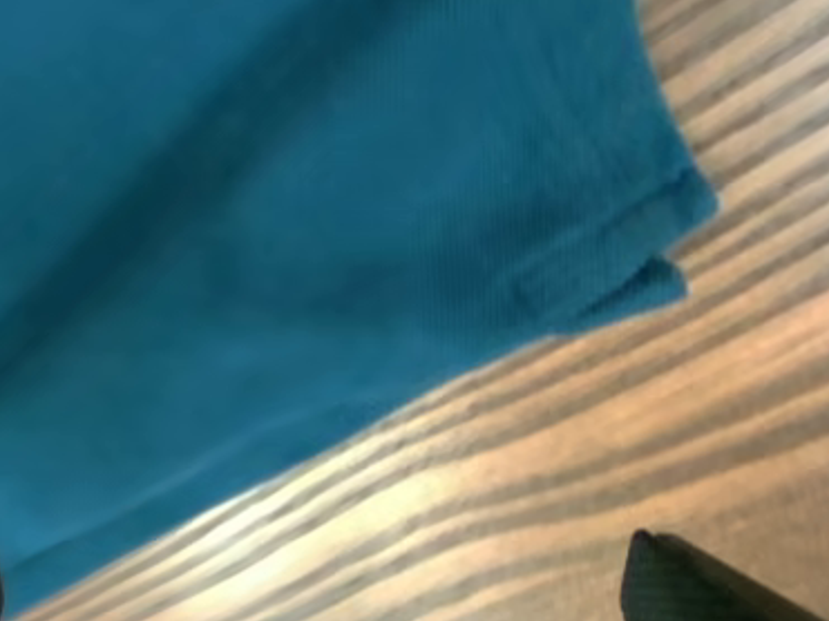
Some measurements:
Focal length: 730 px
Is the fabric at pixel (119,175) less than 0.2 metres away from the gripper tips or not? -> yes
